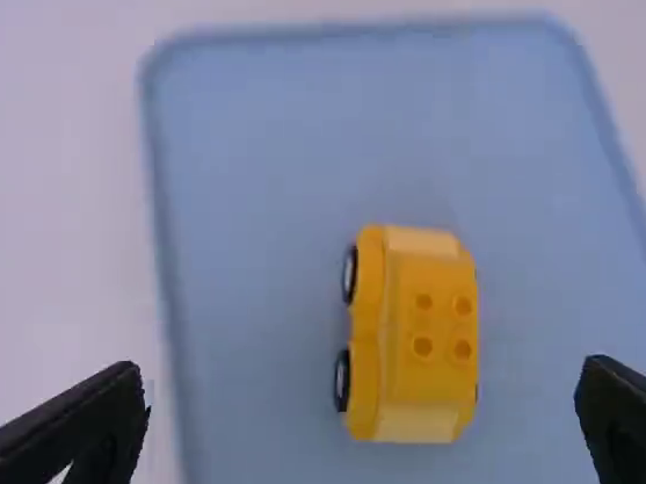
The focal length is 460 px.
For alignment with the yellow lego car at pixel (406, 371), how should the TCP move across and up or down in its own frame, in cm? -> Right by 1.7 cm and down by 6.0 cm
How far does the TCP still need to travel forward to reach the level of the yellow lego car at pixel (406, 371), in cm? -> Around 6.5 cm
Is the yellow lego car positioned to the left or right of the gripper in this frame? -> Right
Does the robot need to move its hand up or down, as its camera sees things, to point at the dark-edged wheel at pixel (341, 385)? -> Down
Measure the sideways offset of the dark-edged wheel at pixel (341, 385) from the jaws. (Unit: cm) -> Left by 0.9 cm
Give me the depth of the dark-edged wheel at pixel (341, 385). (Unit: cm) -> Around 20.7 cm
